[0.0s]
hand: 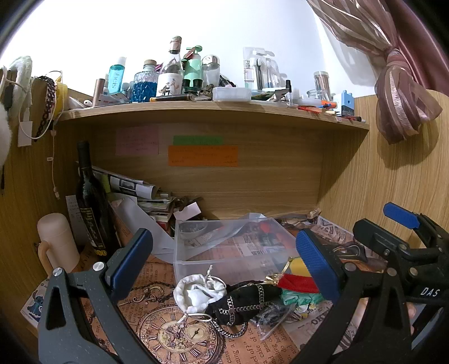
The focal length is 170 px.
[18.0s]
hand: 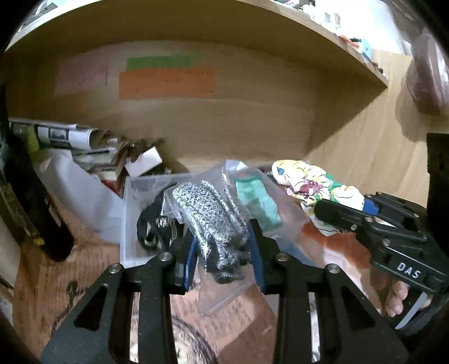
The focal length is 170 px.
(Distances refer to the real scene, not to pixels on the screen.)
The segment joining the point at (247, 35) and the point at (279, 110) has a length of 23.3 cm.
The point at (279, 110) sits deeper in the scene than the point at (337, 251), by 15.4 cm.
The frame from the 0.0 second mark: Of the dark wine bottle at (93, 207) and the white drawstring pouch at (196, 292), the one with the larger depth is the dark wine bottle.
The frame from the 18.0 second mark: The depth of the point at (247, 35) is 20.9 cm.
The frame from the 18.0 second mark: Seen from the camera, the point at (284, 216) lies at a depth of 28.1 cm.
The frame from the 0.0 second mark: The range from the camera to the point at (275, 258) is 29.8 cm.
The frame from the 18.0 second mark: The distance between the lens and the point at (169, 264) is 7.2 cm.
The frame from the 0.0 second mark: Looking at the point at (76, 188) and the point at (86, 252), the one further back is the point at (86, 252).
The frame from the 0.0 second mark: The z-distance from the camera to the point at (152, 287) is 26.7 cm.
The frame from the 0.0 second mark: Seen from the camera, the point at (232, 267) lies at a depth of 28.1 cm.
